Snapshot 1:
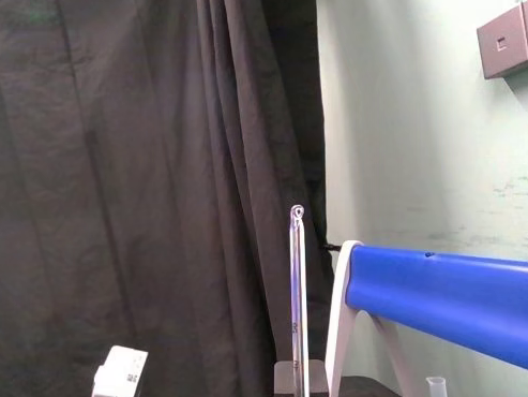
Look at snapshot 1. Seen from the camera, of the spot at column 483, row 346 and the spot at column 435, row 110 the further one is the spot at column 435, row 110.
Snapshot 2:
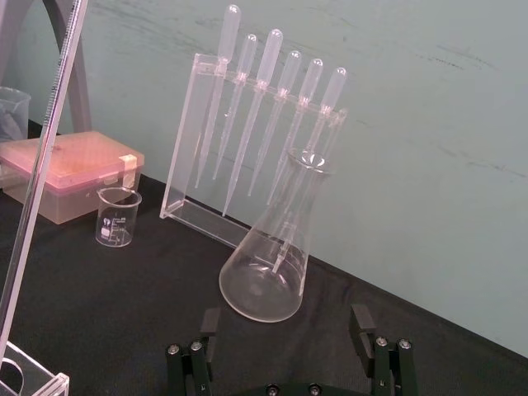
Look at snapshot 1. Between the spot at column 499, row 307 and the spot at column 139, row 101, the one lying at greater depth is the spot at column 139, row 101.
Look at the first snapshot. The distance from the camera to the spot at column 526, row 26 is 61.8 cm.
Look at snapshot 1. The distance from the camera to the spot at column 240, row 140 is 95.8 cm.
